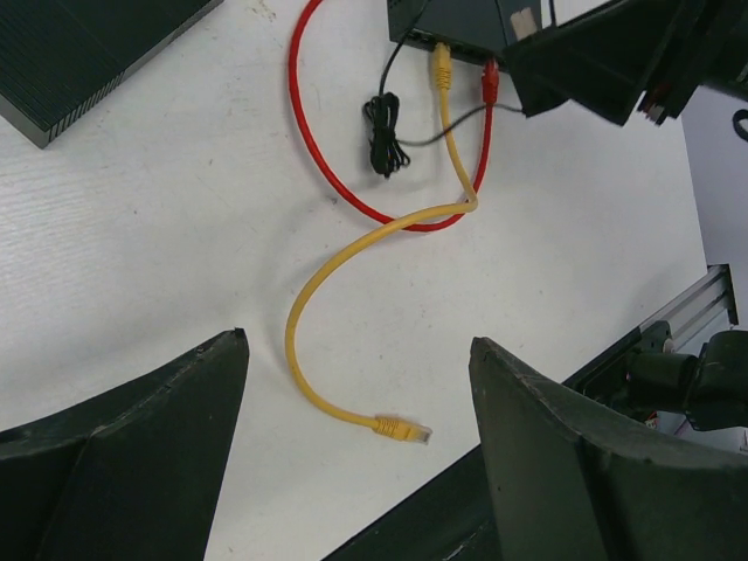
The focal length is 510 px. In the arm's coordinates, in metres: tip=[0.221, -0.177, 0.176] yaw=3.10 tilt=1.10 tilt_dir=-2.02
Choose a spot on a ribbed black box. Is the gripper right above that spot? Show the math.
Ribbed black box: pixel (40, 53)
Spot straight below the gripper: (185, 333)
Gap right in the picture ≈ -0.077 m
Gap up in the picture ≈ 0.126 m
Picture right, in the arm's axes = (cos(yaw), sin(yaw)) = (cos(3.10), sin(3.10)) = (-0.999, 0.042)
Picture up, in the arm's axes = (-sin(yaw), cos(yaw)) = (-0.042, -0.999)
Move = gap right × picture right + gap up × picture up = -0.077 × (-0.999, 0.042) + 0.126 × (-0.042, -0.999) = (0.072, -0.129) m
Target = tip + move = (0.221, -0.177) + (0.072, -0.129) = (0.293, -0.306) m
Distance to move = √(0.072² + (-0.129)²) = 0.148 m
Lined up (within 0.02 m)? 0.148 ≥ 0.02, so no
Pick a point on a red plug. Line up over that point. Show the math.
Red plug: pixel (491, 70)
Spot straight below the gripper: (185, 333)
Gap right in the picture ≈ 0.235 m
Gap up in the picture ≈ 0.218 m
Picture right, in the arm's axes = (cos(yaw), sin(yaw)) = (cos(3.10), sin(3.10)) = (-0.999, 0.042)
Picture up, in the arm's axes = (-sin(yaw), cos(yaw)) = (-0.042, -0.999)
Move = gap right × picture right + gap up × picture up = 0.235 × (-0.999, 0.042) + 0.218 × (-0.042, -0.999) = (-0.244, -0.208) m
Target = tip + move = (0.221, -0.177) + (-0.244, -0.208) = (-0.023, -0.385) m
Distance to move = √((-0.244)² + (-0.208)²) = 0.321 m
Lined up to begin with (within 0.02 m)? 0.321 ≥ 0.02, so no
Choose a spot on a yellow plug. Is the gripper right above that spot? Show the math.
Yellow plug: pixel (443, 53)
Spot straight below the gripper: (185, 333)
Gap right in the picture ≈ 0.179 m
Gap up in the picture ≈ 0.214 m
Picture right, in the arm's axes = (cos(yaw), sin(yaw)) = (cos(3.10), sin(3.10)) = (-0.999, 0.042)
Picture up, in the arm's axes = (-sin(yaw), cos(yaw)) = (-0.042, -0.999)
Move = gap right × picture right + gap up × picture up = 0.179 × (-0.999, 0.042) + 0.214 × (-0.042, -0.999) = (-0.188, -0.206) m
Target = tip + move = (0.221, -0.177) + (-0.188, -0.206) = (0.033, -0.383) m
Distance to move = √((-0.188)² + (-0.206)²) = 0.279 m
Lined up (within 0.02 m)? 0.279 ≥ 0.02, so no
